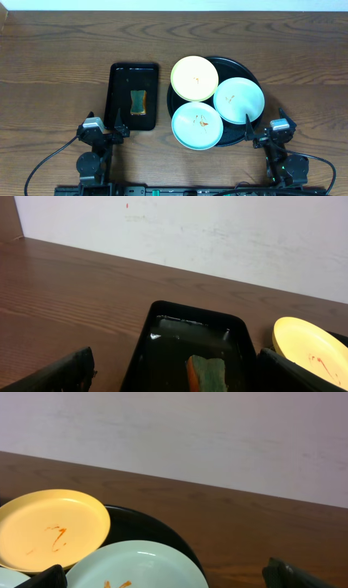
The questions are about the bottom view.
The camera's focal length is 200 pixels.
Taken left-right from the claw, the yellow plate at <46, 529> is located 189 mm left.
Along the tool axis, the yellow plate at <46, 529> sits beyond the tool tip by 211 mm.
